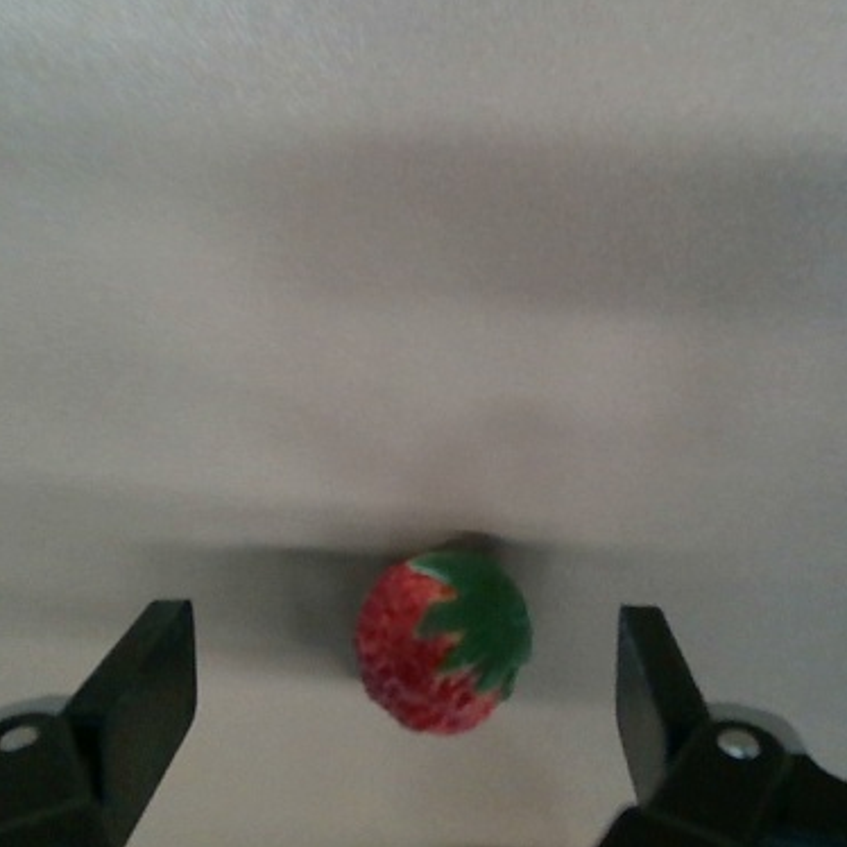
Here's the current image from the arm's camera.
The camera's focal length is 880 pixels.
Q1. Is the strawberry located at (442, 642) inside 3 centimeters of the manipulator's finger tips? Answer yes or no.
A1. yes

